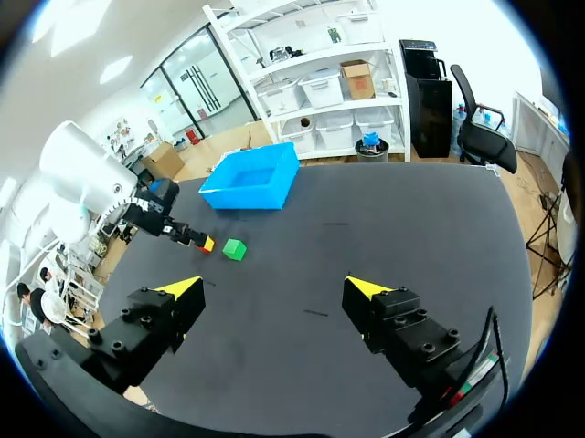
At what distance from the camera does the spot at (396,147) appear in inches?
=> 49.6 inches
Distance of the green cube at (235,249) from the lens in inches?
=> 13.8 inches
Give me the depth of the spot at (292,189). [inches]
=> 17.7 inches
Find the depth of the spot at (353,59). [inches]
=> 45.1 inches
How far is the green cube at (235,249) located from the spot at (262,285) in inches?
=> 3.4 inches
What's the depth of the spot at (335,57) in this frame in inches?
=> 46.8 inches
